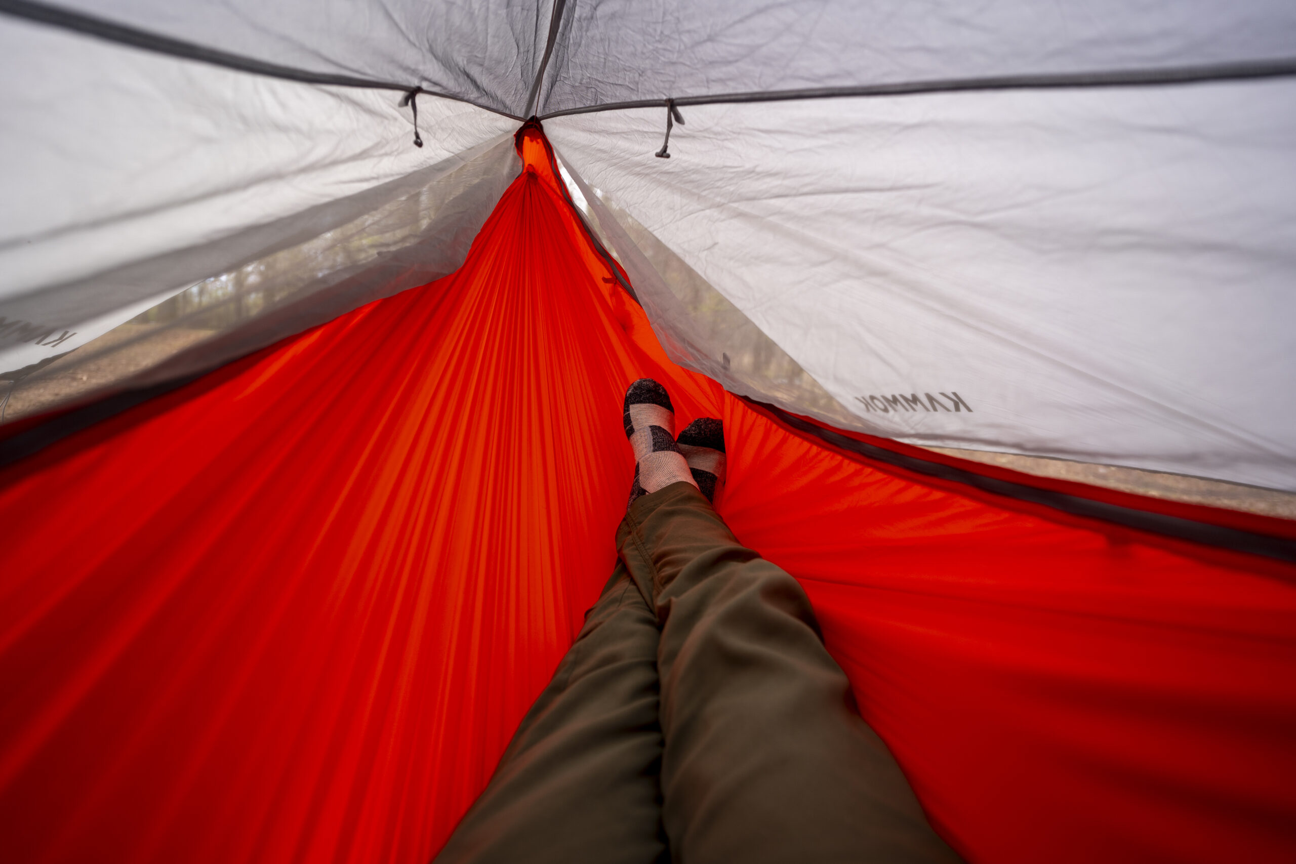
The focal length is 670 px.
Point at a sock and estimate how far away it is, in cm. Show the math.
Pixel: (653, 438)
Opposite edges: (643, 378), (661, 487)
Apparent size = √((661 - 643)² + (487 - 378)²) = 110 px
Actual size ≈ 20.0 cm
Distance = focal length × actual size / apparent size = 670 × 20.0 / 110 = 121.8 cm
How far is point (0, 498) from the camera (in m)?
0.710
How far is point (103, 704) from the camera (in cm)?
70.3
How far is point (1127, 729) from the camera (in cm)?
67.7
